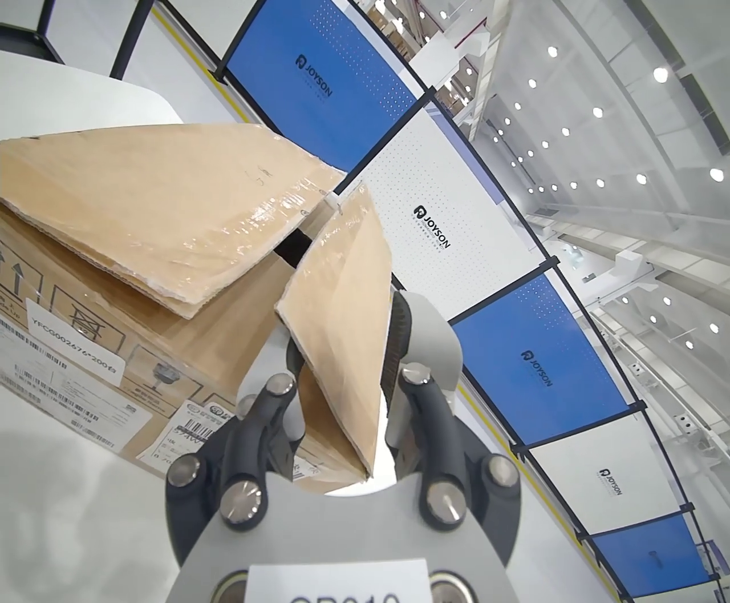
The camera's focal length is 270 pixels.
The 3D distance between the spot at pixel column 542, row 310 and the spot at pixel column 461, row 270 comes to 70 centimeters.
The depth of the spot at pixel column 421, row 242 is 231 centimeters.
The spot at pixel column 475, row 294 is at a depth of 230 centimeters.
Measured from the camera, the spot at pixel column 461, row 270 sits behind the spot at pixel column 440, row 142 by 30 centimeters.
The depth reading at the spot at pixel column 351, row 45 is 190 centimeters.
